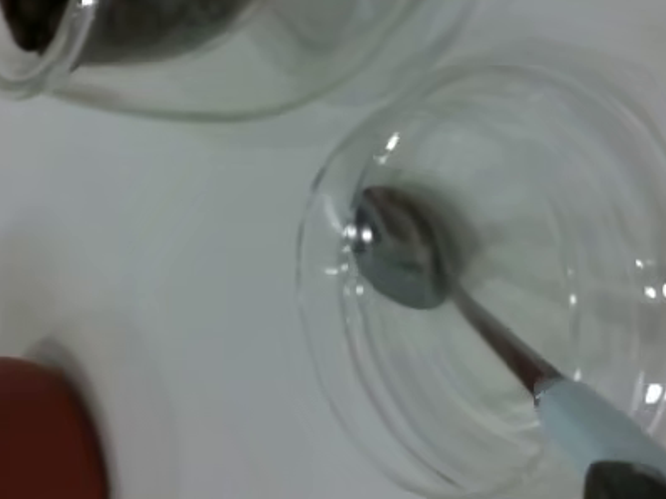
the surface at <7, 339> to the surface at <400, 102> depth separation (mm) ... 185
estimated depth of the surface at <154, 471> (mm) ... 328
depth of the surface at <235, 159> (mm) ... 275
